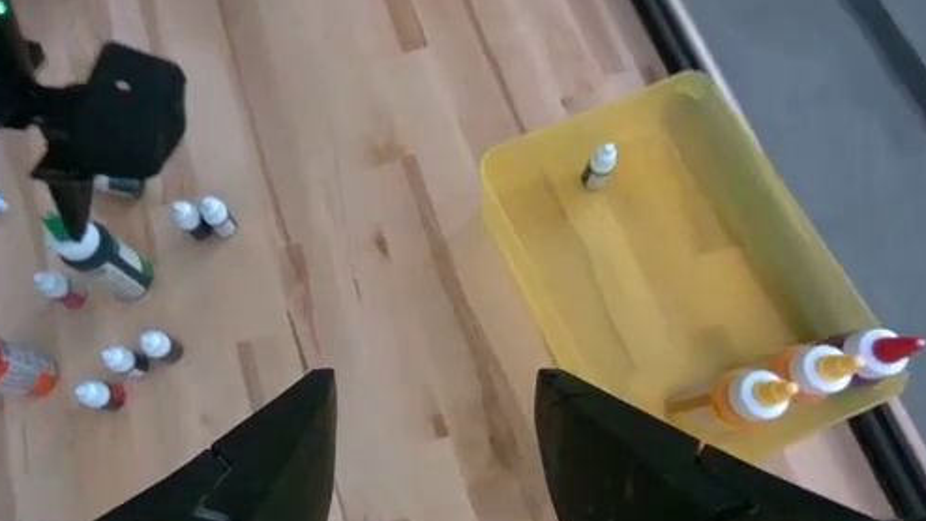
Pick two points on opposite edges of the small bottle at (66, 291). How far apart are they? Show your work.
True size ≈ 4.2 cm
Endpoints: (35, 277), (84, 300)
Size in the image = sqrt((84 - 35)^2 + (300 - 277)^2) = 54 px
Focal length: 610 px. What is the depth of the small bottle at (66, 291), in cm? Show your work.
Depth = focal length * true size / size in the image = 610 * 4.2 / 54 = 47.4 cm
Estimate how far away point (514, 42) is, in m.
0.530
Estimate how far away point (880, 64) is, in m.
1.491
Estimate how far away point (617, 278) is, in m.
0.465
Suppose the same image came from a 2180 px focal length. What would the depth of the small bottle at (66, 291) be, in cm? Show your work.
Depth = focal length * true size / size in the image = 2180 * 4.2 / 54 = 169.6 cm
